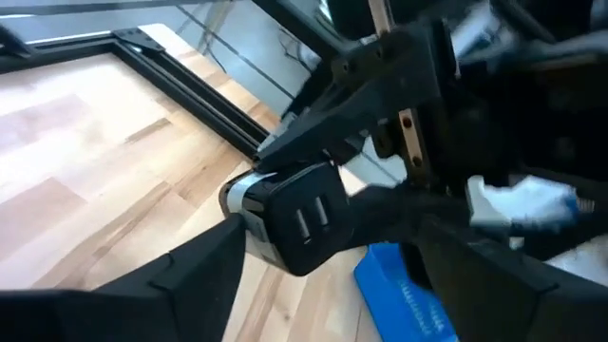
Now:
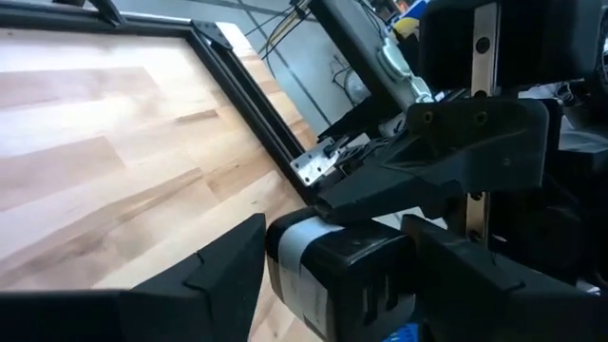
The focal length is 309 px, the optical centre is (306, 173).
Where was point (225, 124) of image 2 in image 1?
[180, 130]
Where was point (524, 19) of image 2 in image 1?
out of view
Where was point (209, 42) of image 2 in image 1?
[138, 49]
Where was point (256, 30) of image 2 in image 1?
[191, 24]
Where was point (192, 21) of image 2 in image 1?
[112, 32]
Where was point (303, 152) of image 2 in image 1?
[267, 135]
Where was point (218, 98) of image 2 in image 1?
[166, 104]
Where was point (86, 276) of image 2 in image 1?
hidden
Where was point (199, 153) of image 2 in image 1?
[161, 165]
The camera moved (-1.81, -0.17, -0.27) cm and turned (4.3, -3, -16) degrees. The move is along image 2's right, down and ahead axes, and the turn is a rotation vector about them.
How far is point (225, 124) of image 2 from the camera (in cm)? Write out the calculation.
In image 1: (180, 130)
Lens distortion: small
With the camera's turn undone = (180, 130) rotated by (-4.3, 3, 16) degrees = (213, 124)
Parallax in x = 213 - 225 = -12 px
Pixels from centre = 213 - 306 = -93 px
Depth = (focal length * move right - pixels from centre * move ahead) / parallax = (309 * (-1.81) - (-93) * (-0.27)) / (-12) = (-559.29 - 25.11) / (-12) = -584.4 / (-12) = 48.7 cm
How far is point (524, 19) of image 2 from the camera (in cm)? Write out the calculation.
In image 1: out of view, so can't triangulate
Estimated depth: about 11.0 cm
